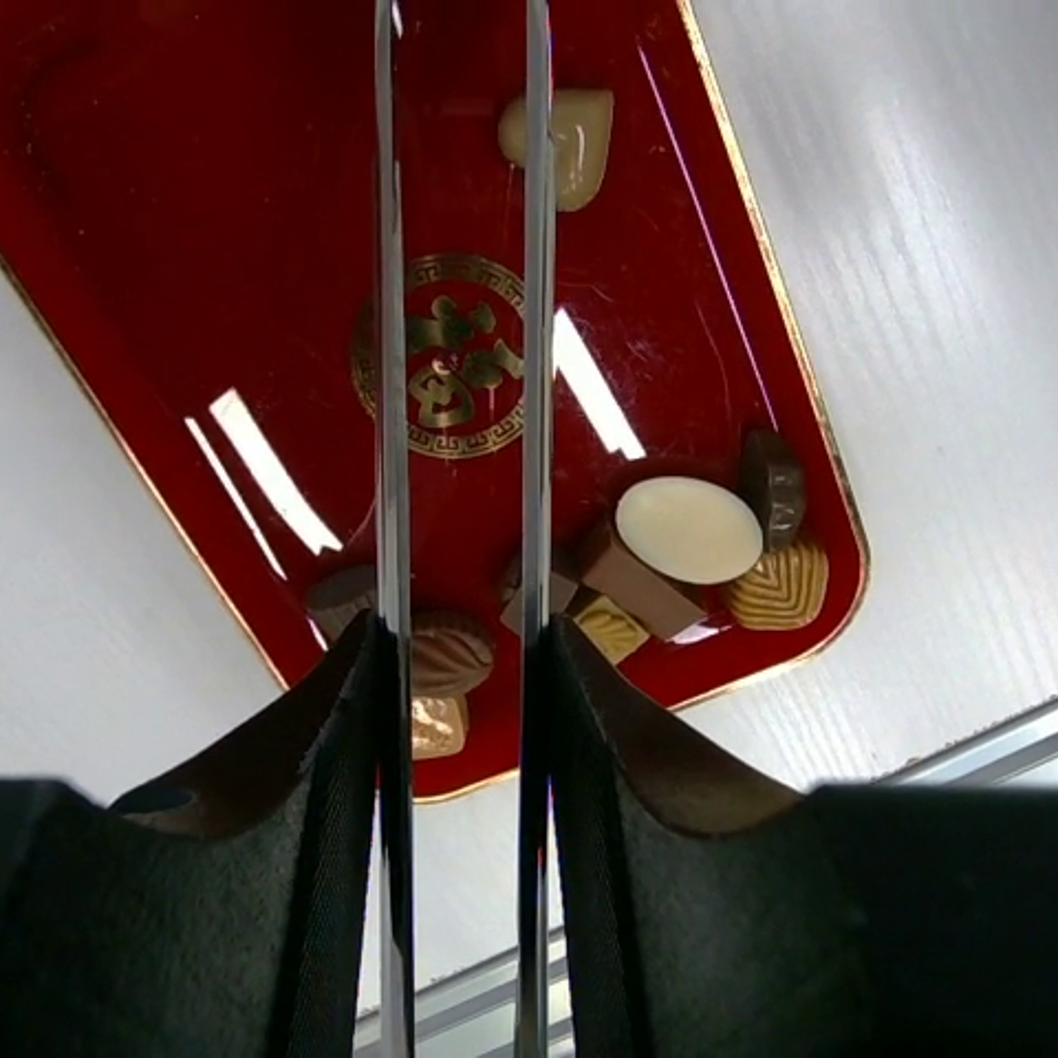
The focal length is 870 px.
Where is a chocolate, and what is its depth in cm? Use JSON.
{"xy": [772, 474], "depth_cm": 22.8}
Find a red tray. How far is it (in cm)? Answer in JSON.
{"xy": [159, 159], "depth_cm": 21.2}
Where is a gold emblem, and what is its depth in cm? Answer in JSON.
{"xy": [463, 303], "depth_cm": 22.6}
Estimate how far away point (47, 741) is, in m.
0.28
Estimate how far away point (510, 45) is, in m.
0.20
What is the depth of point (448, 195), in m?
0.21
